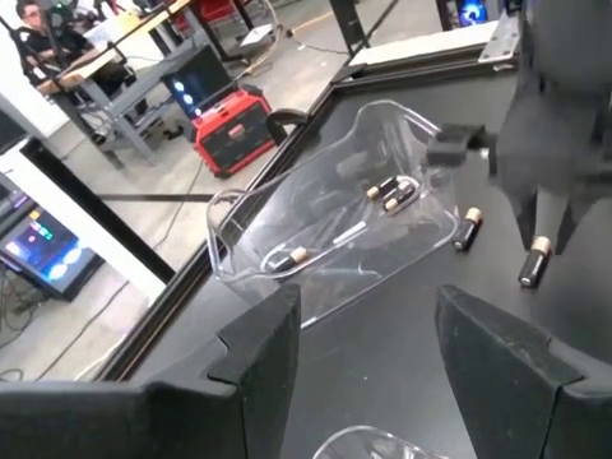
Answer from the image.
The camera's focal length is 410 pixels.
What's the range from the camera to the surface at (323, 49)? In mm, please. ~3011 mm
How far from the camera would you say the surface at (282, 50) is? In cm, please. ~343 cm
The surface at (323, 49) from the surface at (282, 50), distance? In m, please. ~0.56 m
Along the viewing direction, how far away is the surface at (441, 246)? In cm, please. ~42 cm
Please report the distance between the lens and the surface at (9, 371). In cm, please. ~206 cm
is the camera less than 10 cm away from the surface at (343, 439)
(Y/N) N
